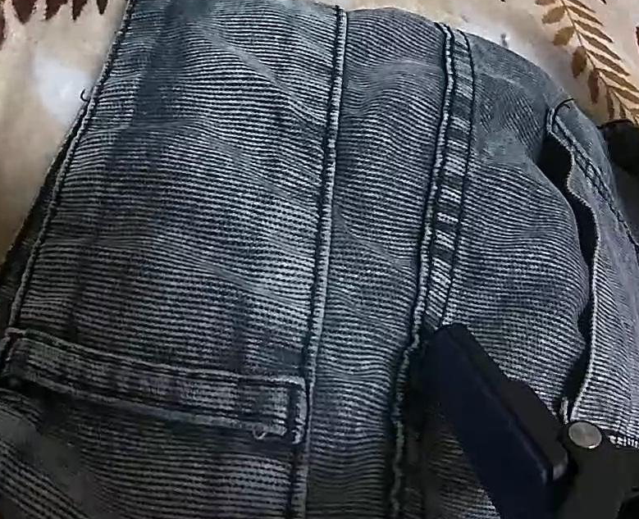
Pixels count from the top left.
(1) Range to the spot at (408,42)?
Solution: approx. 14.4 cm
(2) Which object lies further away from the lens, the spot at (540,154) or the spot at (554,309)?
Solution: the spot at (540,154)
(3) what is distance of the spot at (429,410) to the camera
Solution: approx. 10.9 cm
